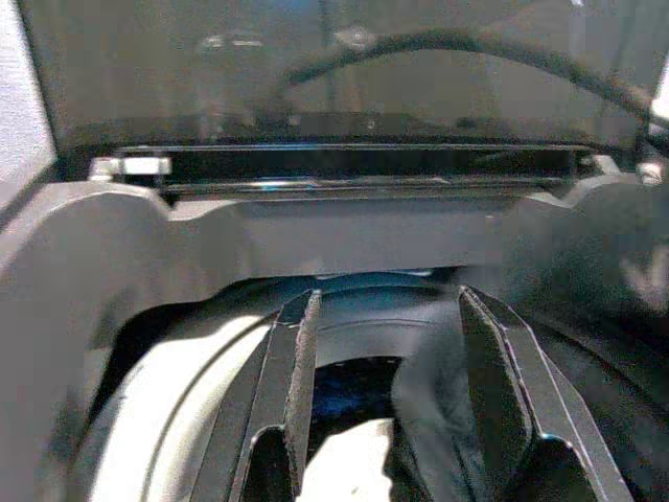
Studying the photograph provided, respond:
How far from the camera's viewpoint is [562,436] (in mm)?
64

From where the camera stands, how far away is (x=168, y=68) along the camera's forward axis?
24.6 cm

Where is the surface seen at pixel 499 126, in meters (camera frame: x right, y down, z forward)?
(0.120, -0.092, 0.316)

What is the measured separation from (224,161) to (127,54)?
0.078m

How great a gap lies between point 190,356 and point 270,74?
20.0 cm

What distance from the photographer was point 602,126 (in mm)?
329

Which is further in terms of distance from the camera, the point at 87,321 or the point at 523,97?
the point at 523,97

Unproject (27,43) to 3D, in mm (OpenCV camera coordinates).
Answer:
(-160, -107, 219)

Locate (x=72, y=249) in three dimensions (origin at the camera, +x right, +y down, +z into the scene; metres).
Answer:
(-0.134, 0.000, 0.215)

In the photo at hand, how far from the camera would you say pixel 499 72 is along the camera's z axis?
29.5 cm

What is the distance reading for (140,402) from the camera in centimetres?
27.1

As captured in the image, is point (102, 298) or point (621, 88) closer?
point (102, 298)

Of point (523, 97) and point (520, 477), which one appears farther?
point (523, 97)

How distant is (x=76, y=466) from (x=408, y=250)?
24.5 cm

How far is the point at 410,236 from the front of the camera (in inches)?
12.27

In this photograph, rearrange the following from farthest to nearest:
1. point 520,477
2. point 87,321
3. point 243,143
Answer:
point 243,143, point 87,321, point 520,477

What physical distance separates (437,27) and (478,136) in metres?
0.084

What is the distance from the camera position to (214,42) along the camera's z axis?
9.67 inches

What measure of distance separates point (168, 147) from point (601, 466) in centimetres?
26.1

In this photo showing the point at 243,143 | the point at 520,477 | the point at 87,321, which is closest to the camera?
the point at 520,477

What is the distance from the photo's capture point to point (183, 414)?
28.1 centimetres

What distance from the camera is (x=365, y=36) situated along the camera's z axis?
263mm
